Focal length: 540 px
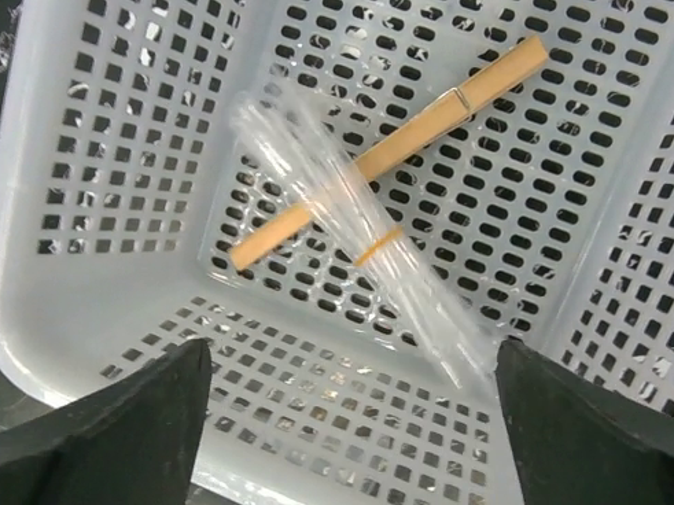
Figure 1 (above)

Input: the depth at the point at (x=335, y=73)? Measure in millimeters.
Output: The point at (x=335, y=73) appears at a camera distance of 271 mm.
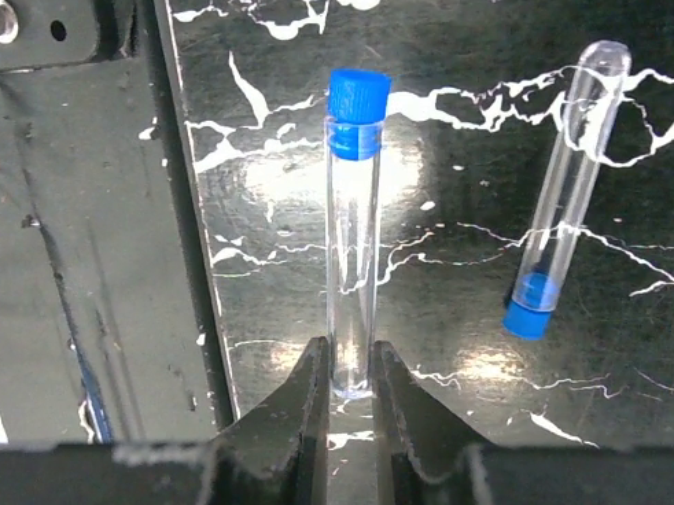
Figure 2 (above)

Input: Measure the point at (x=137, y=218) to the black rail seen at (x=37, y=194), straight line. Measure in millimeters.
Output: The distance separating the point at (x=137, y=218) and the black rail seen at (x=37, y=194) is roughly 43 mm.
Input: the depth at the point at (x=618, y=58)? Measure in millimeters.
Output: The z-distance from the camera to the point at (x=618, y=58) is 143 mm.
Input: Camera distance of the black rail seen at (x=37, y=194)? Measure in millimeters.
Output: From the lens, the black rail seen at (x=37, y=194) is about 211 mm away.
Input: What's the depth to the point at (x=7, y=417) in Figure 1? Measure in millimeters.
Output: Relative to the camera, the point at (x=7, y=417) in Figure 1 sits at a depth of 344 mm.
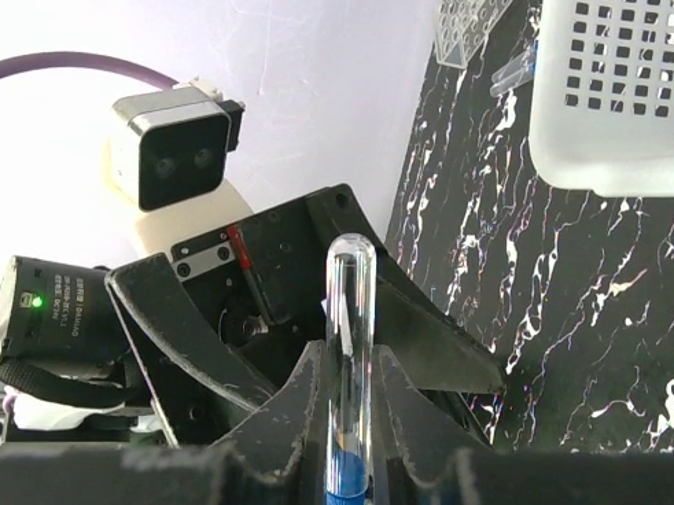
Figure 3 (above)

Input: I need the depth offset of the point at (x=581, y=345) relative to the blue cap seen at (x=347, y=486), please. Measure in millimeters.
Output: Depth-wise, the point at (x=581, y=345) exceeds the blue cap seen at (x=347, y=486) by 257 mm.
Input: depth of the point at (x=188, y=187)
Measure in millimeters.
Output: From the lens, the point at (x=188, y=187) is about 237 mm away.
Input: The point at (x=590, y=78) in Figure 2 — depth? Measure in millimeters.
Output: Relative to the camera, the point at (x=590, y=78) in Figure 2 sits at a depth of 147 mm.
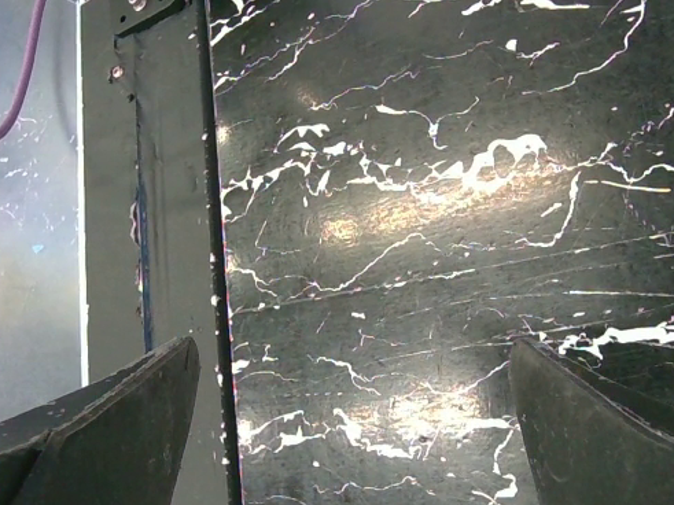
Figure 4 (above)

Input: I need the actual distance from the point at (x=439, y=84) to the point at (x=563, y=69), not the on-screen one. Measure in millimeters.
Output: The vector from the point at (x=439, y=84) to the point at (x=563, y=69) has a length of 64 mm.
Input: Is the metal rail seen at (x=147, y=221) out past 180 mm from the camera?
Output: yes
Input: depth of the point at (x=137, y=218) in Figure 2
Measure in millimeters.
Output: In camera coordinates, the point at (x=137, y=218) in Figure 2 has a depth of 203 mm.
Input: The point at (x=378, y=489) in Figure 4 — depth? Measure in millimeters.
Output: The range from the camera to the point at (x=378, y=489) in Figure 4 is 275 mm.
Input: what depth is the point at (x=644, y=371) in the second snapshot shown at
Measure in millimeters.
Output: The photo places the point at (x=644, y=371) in the second snapshot shown at a depth of 169 mm.
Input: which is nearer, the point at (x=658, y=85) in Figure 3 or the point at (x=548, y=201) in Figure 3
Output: Between the point at (x=548, y=201) in Figure 3 and the point at (x=658, y=85) in Figure 3, the nearer to the camera turns out to be the point at (x=658, y=85) in Figure 3.
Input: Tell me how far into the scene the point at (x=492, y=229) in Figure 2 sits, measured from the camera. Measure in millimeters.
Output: The camera sees the point at (x=492, y=229) in Figure 2 at a depth of 168 mm.
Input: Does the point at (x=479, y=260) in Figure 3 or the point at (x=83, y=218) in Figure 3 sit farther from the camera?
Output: From the camera's viewpoint, the farther of the point at (x=479, y=260) in Figure 3 and the point at (x=83, y=218) in Figure 3 is the point at (x=83, y=218) in Figure 3.
